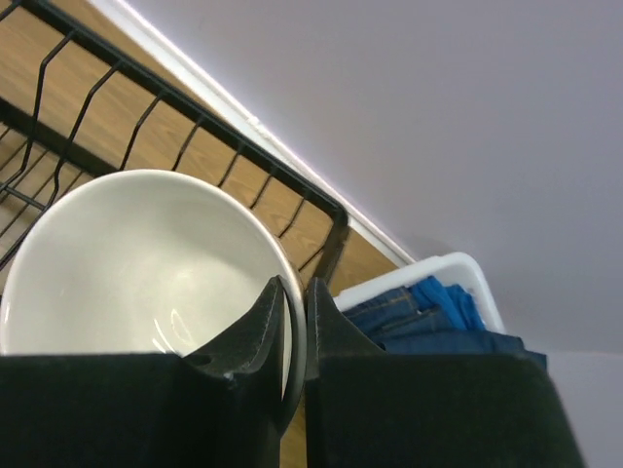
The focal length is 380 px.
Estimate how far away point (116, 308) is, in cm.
16.7
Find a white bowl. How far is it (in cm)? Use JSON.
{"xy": [127, 263], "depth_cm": 16.8}
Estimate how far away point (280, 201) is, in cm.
49.2
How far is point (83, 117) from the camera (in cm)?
40.7
